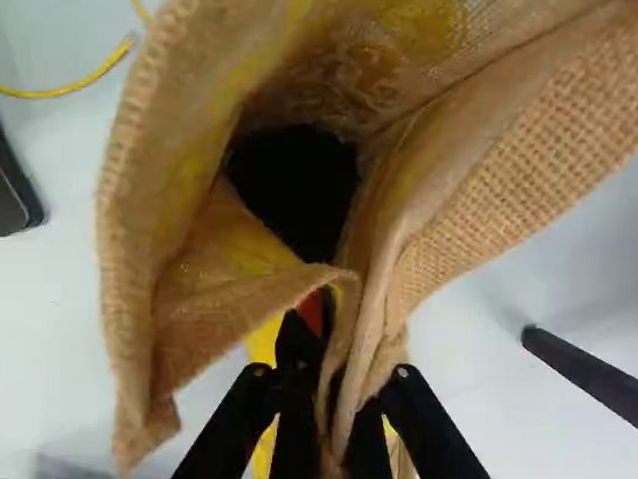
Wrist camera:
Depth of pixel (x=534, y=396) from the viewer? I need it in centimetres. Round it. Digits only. 48
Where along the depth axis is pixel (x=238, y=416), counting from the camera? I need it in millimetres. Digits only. 103
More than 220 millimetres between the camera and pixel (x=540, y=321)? Yes.
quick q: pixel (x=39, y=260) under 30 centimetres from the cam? No.
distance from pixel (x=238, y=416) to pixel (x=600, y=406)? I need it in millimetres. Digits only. 756
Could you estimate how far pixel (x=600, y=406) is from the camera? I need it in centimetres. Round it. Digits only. 49
